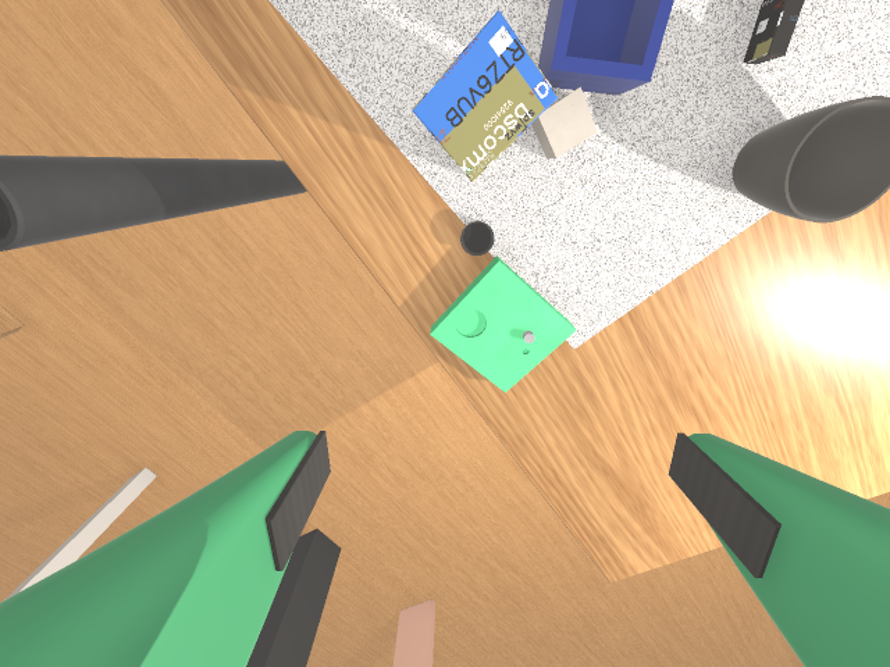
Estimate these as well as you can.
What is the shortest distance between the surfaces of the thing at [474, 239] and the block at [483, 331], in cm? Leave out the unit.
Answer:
1.3
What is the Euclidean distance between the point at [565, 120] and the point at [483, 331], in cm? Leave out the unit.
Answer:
20.5
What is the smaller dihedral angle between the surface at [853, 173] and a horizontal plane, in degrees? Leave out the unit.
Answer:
82
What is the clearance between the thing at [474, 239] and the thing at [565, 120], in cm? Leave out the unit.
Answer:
7.8
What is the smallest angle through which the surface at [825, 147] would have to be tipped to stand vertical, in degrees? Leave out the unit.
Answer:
13
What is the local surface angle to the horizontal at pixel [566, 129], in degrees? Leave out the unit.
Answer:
0
